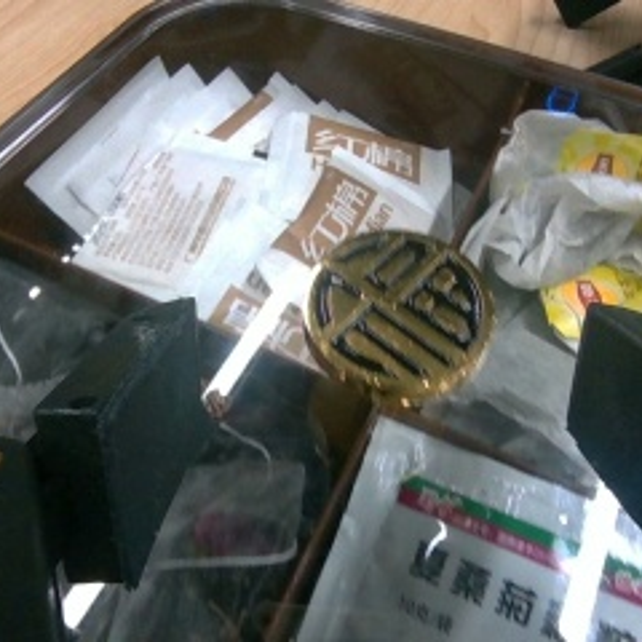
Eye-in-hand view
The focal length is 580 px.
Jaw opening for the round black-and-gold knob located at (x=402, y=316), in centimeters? It measures about 3.2 cm.
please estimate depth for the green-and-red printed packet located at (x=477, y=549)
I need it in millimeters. Somewhere near 116 mm.
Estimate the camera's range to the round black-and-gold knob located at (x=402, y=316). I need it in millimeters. It's roughly 96 mm from the lens.
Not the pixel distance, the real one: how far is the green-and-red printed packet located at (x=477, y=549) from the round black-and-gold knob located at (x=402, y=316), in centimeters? Roughly 5.4 cm.
